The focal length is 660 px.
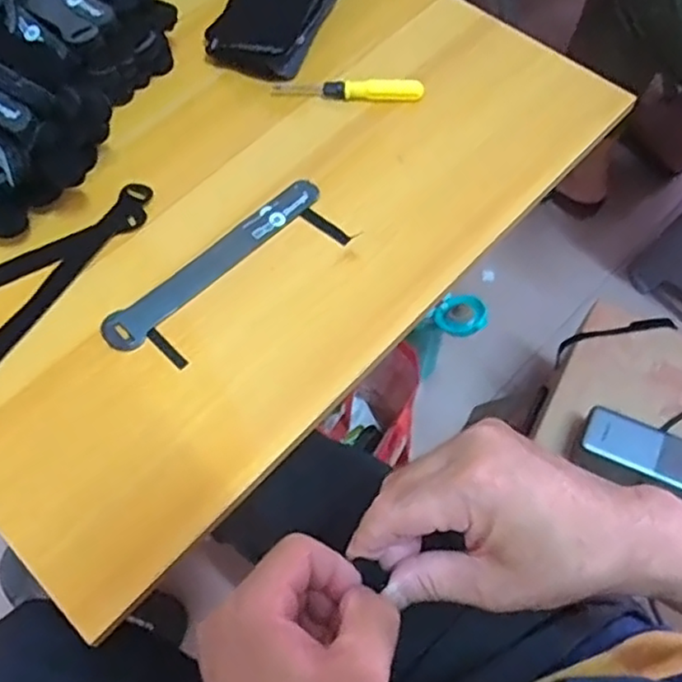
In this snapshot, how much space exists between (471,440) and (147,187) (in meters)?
0.366

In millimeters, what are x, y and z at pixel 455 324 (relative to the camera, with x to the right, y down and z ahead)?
(138, -20, 792)

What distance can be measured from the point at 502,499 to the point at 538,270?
2.666 ft

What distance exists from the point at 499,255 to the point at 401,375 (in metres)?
0.335

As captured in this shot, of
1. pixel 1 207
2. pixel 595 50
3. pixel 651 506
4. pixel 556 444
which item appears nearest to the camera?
pixel 651 506

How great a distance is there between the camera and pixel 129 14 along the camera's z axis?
547 mm

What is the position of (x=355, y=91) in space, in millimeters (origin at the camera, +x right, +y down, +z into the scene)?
(13, -218, 575)

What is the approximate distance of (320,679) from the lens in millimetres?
268

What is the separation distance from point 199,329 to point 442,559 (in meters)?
0.256

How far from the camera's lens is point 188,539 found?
42.2cm

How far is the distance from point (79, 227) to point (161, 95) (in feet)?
0.493

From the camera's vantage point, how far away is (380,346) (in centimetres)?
48.9

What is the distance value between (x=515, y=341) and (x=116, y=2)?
0.729 meters

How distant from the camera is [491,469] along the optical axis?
29.2cm

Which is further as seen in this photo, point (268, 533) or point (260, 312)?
point (268, 533)

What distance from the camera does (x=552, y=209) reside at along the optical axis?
111.7cm

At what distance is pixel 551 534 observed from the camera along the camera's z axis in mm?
288

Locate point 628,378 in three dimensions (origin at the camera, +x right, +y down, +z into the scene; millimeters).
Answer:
(326, 42, 748)

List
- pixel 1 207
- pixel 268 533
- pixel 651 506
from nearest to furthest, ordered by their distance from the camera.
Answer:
1. pixel 651 506
2. pixel 1 207
3. pixel 268 533

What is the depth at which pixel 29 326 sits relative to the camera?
49.0 cm

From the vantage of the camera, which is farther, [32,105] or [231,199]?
[231,199]

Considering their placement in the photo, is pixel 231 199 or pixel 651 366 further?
pixel 651 366

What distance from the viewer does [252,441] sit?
454 millimetres
